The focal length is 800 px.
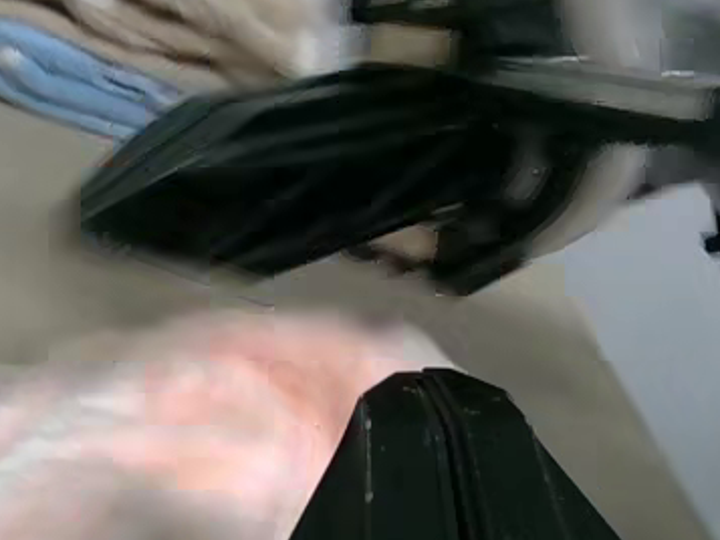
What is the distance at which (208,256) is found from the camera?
139 mm

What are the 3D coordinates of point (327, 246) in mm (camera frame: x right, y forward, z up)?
(-6, 151, 4)

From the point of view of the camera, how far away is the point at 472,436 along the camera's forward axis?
7.5 centimetres

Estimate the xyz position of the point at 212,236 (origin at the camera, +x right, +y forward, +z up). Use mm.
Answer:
(-26, 138, 6)

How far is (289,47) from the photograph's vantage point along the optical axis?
0.388 metres

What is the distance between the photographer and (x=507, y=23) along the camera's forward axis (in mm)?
164

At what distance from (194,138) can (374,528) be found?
8.9 cm

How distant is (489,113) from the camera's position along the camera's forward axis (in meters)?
0.162

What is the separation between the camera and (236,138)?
5.30 inches

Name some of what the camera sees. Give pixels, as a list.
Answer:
- pink towel (79, 512)

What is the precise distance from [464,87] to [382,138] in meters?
0.022

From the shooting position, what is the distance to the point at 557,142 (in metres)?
0.164

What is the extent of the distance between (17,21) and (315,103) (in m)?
0.293

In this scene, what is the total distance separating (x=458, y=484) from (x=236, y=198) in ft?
0.260

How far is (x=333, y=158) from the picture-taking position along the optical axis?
14.2 centimetres
